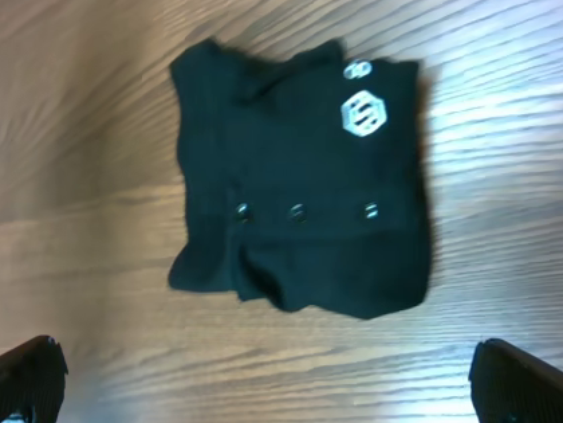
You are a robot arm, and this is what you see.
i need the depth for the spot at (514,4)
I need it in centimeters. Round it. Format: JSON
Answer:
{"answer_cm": 26}
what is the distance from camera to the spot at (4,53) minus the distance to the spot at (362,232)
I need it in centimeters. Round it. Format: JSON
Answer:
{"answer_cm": 23}
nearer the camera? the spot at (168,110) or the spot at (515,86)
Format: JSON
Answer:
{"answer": "spot at (515,86)"}
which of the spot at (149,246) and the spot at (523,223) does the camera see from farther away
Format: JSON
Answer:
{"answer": "spot at (149,246)"}
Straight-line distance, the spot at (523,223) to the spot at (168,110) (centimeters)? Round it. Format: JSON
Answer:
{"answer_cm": 30}
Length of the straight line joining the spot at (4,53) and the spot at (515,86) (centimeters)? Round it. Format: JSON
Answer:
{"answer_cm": 53}
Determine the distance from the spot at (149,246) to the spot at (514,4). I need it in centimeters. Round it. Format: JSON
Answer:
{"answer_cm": 36}
